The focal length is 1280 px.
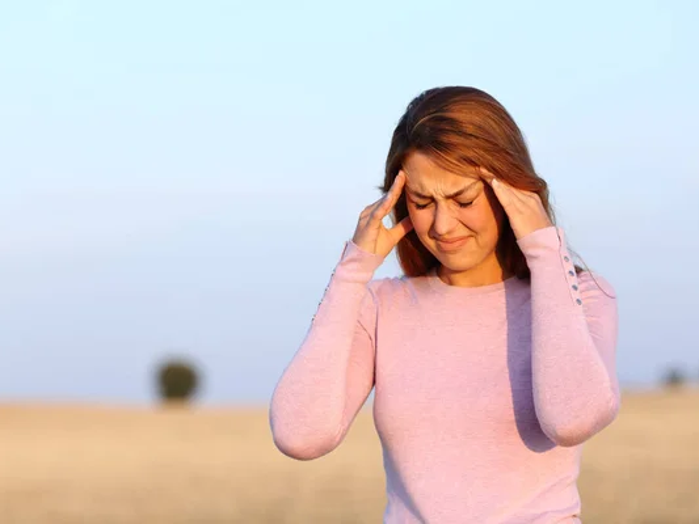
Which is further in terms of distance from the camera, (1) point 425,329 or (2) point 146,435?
(2) point 146,435

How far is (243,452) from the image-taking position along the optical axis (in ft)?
72.5

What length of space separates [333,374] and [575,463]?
77 cm

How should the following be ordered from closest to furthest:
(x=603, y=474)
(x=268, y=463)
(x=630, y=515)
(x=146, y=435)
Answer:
(x=630, y=515), (x=603, y=474), (x=268, y=463), (x=146, y=435)

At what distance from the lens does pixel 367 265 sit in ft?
13.0

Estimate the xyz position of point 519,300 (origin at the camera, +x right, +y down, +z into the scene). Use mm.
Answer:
(524, 119, 3924)

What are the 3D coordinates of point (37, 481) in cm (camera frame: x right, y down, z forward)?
(-444, 312, 1811)

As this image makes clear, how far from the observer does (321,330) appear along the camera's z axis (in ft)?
12.8

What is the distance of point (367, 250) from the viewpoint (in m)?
3.98

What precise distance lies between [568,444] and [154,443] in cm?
2296

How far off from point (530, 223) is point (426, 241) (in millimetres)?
320

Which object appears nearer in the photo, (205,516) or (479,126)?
(479,126)

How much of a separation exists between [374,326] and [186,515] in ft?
30.3

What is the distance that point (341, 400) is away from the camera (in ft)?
12.6

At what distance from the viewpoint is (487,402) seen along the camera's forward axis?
373 centimetres

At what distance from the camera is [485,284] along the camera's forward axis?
400 cm

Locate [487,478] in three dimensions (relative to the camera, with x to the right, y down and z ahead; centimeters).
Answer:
(39, 62, 366)

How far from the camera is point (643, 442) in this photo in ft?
69.1

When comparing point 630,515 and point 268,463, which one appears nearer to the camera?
point 630,515

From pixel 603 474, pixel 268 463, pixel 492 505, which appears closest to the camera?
pixel 492 505

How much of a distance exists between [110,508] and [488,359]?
10583 millimetres

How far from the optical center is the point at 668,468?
1617cm

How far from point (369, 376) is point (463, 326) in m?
0.34
